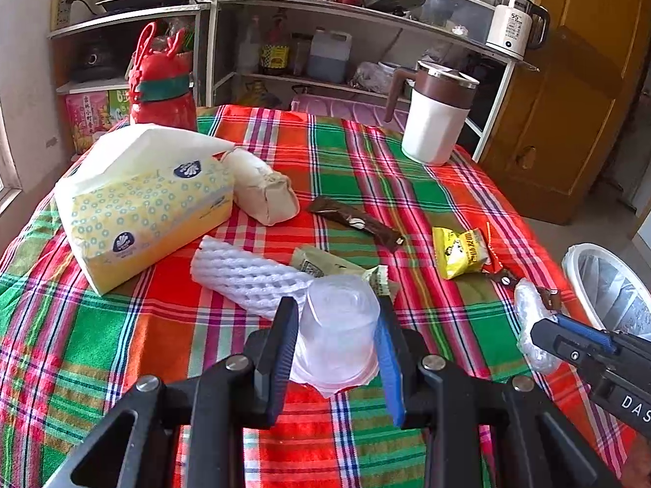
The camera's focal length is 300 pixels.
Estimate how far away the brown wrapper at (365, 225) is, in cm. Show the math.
Actual size ≈ 9.4 cm
Opposite edges: (313, 200), (402, 243)
Apparent size = √((402 - 313)² + (243 - 200)²) = 99 px
Distance from the camera = focal length · actual size / apparent size = 300 · 9.4 / 99 = 28.5 cm
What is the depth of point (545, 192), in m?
1.284
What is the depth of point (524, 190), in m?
1.279
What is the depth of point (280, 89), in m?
1.192
